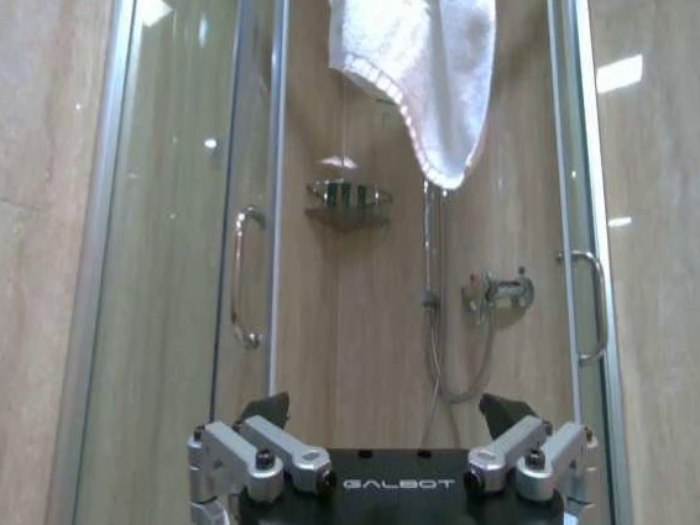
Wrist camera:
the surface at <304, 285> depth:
1286 mm
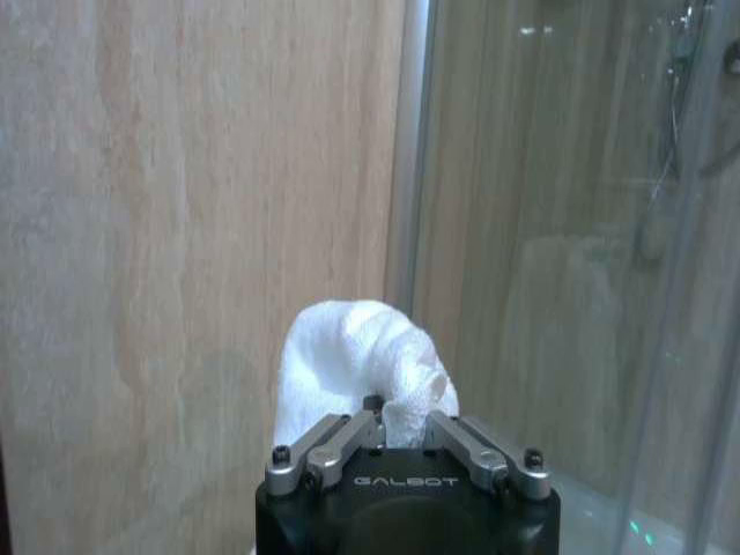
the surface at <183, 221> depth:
354 mm
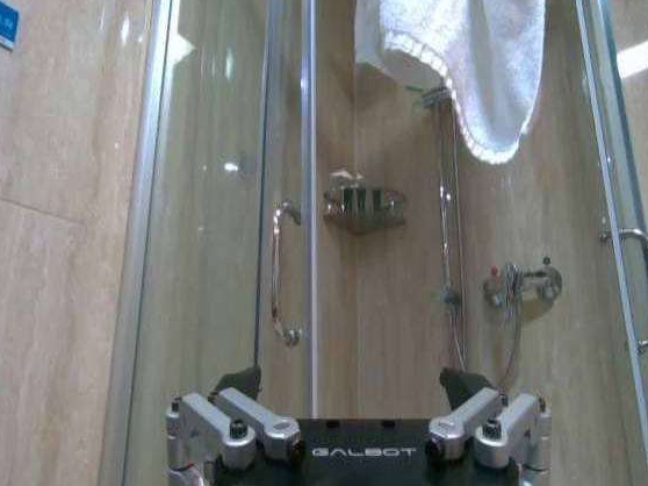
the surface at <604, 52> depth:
685 mm
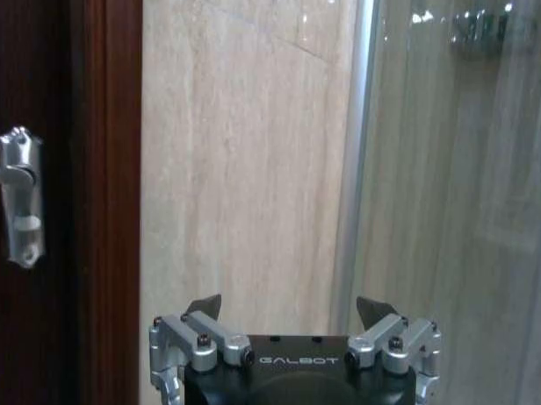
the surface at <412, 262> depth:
636 mm
